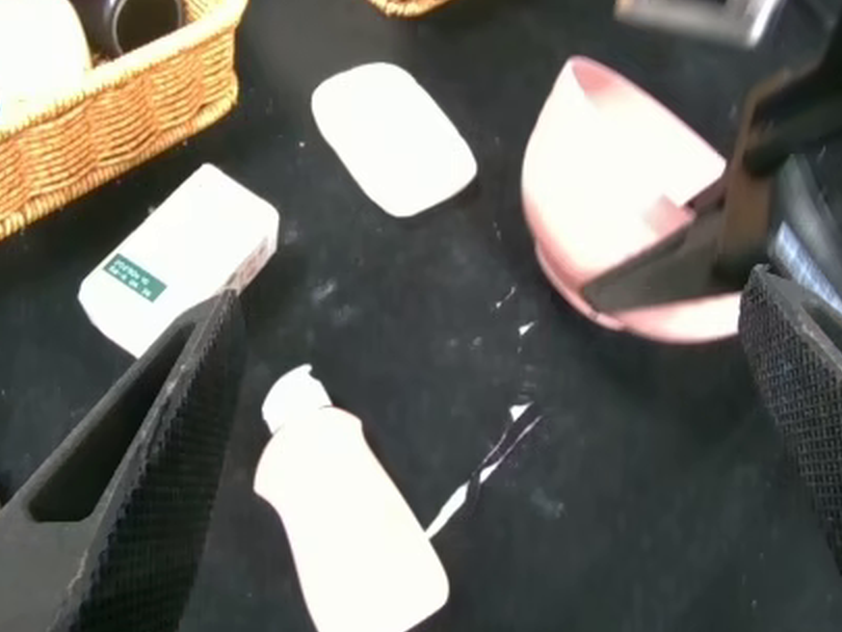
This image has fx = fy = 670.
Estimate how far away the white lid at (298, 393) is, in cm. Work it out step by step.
True size ≈ 2.7 cm
Edge pixels: (262, 411), (320, 383)
Size in pixels = √((320 − 262)² + (411 − 383)²) = 64 px
Depth = focal length × true size / size in pixels = 670 × 2.7 / 64 = 28.3 cm
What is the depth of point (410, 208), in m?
0.360
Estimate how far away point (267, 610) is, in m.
0.267
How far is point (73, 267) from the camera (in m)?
0.300
